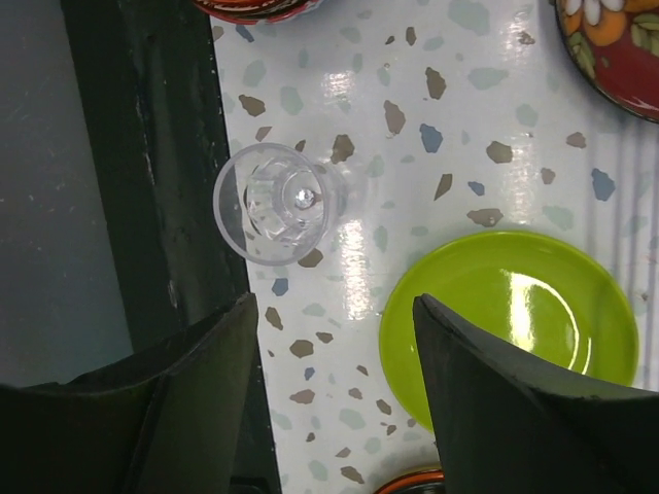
does the lime plate at (510, 324) sit further than 20 inches away from the lens
No.
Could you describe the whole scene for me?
A camera looks down past two dark gripper fingers at a white, speckled terrazzo-style surface with a dark edge on the left. A clear, empty cup and a shiny green plate sit on it. Parts of other colorful, patterned dishes show at the edges of the view.
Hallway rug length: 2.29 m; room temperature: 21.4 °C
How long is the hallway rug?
2.29 m
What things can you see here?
Clear cup, green plate, parts of patterned dishes, speckled surface, gripper fingers
State how much farther from the camera the spot at pixel (144, 274) is than the spot at pixel (440, 58). Use inches. Answer in a sentence.
That's about 3.0 inches.
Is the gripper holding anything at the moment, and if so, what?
No, it looks empty.
Work out how far the spot at pixel (84, 289) is from the camera's viewpoint. Use inches. Answer in a sentence.
That's 13.1 inches.
